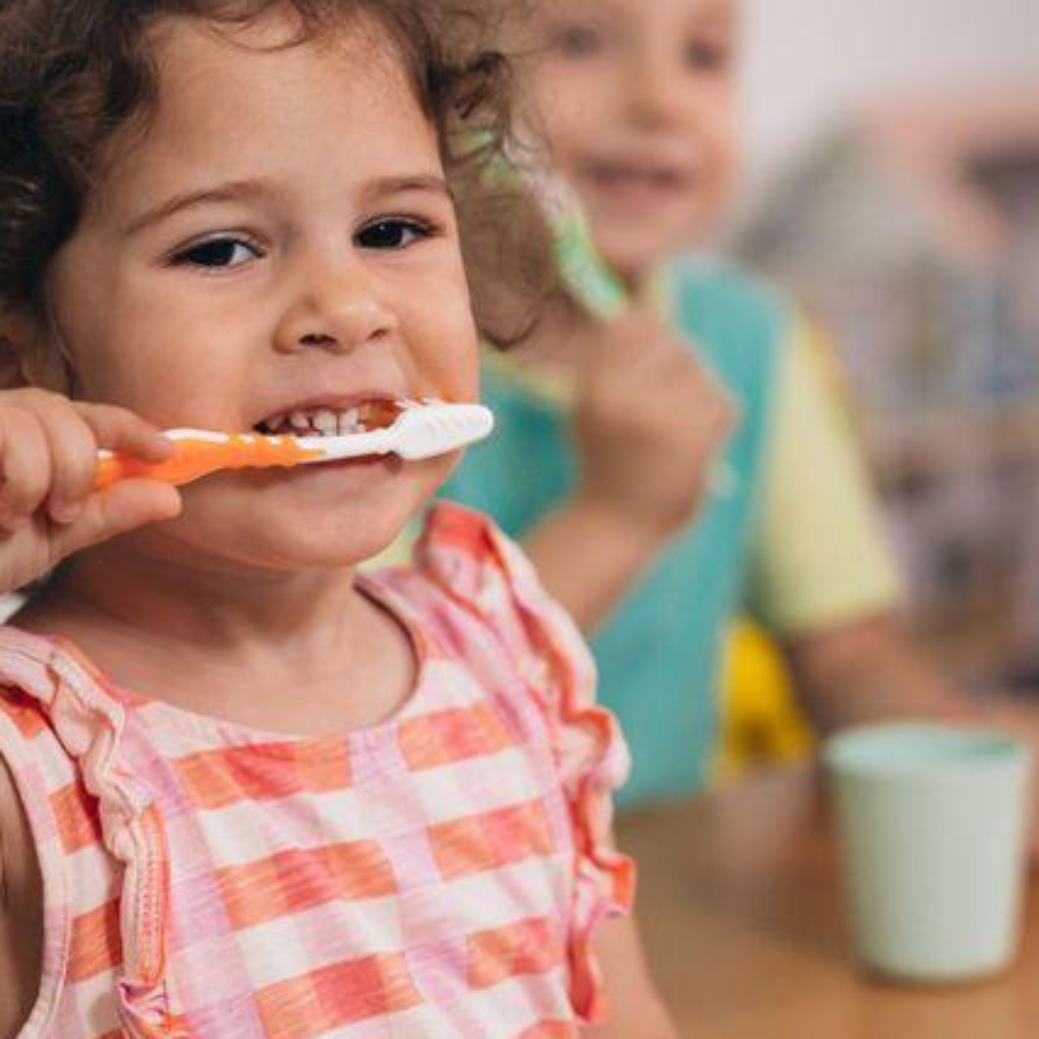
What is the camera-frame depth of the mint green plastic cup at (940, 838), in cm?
96.8
